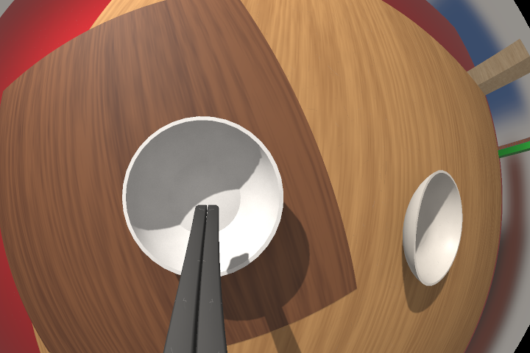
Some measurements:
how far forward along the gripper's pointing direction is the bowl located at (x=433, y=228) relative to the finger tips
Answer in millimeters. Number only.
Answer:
7
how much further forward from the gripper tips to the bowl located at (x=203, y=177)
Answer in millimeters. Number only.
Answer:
48
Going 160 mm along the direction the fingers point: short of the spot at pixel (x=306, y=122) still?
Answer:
No.
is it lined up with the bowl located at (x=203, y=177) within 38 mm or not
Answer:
Yes.
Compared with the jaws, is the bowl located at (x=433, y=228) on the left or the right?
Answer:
right
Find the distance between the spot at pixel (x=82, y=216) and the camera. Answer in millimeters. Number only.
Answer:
159
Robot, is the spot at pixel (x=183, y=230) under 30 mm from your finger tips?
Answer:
No.
